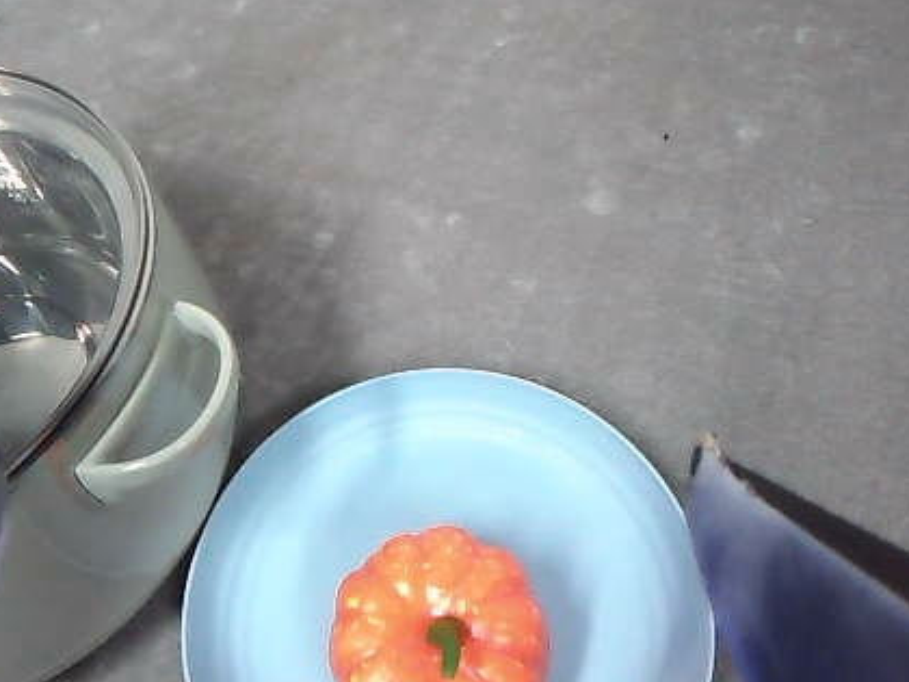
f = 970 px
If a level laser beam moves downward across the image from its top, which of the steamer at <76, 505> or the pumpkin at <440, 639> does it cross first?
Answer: The steamer
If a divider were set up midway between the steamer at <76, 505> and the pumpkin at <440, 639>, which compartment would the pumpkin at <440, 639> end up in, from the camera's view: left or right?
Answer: Right
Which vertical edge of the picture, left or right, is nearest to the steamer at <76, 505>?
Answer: Left
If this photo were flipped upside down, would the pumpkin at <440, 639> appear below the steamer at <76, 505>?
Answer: No
